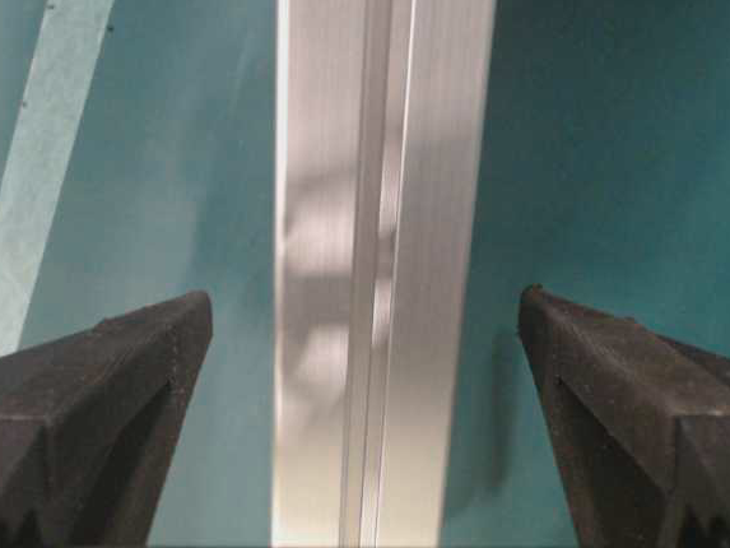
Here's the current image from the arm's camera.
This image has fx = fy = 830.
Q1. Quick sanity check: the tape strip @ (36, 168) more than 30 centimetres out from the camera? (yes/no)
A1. no

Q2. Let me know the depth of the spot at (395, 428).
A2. about 13.6 centimetres

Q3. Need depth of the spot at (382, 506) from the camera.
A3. about 15.1 centimetres

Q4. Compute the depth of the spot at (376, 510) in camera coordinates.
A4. about 15.1 centimetres

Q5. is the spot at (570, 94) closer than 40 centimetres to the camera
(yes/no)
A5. yes

